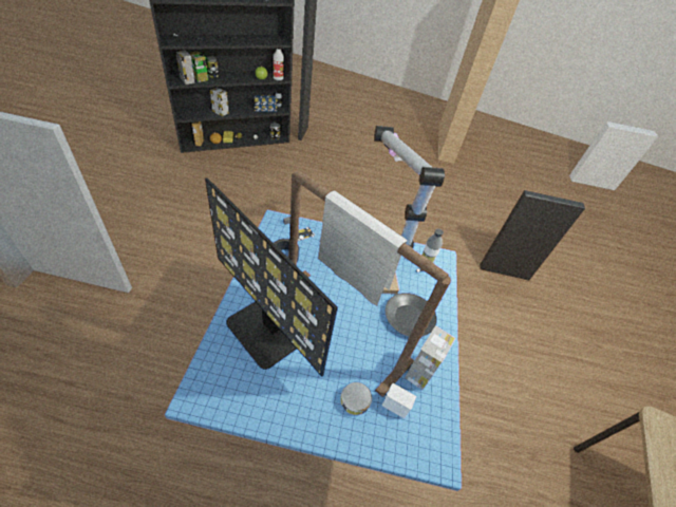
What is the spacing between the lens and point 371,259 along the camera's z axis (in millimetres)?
925

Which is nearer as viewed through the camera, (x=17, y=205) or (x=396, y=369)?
(x=396, y=369)

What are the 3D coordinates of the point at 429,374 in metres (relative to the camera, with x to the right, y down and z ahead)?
(0.253, 0.335, 1.067)

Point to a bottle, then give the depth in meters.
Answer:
(433, 245), 1.378 meters

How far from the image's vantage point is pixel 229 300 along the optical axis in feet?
4.141

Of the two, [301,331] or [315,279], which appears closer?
[301,331]

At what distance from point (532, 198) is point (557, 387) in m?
0.960

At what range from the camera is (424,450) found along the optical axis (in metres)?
1.020

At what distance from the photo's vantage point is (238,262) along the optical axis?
1098 millimetres

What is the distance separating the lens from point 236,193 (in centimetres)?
262.8

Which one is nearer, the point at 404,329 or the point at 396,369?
the point at 396,369

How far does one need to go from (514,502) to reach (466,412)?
373 mm

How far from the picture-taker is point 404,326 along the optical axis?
4.166ft

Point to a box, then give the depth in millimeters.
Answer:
(398, 400), 1030 millimeters

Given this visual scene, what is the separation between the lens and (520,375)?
195.2cm

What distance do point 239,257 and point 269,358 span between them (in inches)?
12.32

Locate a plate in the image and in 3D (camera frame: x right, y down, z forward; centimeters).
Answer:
(407, 313), at (23.5, 20.2, 130.9)

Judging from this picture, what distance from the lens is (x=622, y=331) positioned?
222.6 centimetres

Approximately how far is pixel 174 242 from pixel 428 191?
1.615 meters

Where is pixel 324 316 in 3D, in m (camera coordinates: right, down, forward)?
(-0.028, 0.135, 0.828)
